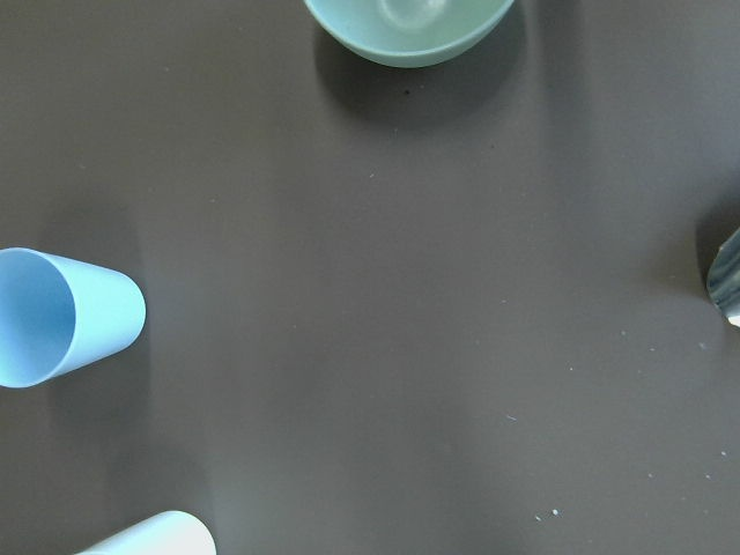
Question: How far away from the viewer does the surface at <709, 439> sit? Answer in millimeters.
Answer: 309

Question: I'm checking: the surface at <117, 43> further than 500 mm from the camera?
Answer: No

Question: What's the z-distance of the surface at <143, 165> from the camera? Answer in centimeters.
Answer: 37.2

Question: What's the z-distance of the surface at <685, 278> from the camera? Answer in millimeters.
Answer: 315

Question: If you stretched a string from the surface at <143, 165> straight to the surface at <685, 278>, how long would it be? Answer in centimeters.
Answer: 35.6

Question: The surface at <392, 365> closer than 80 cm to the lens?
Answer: Yes

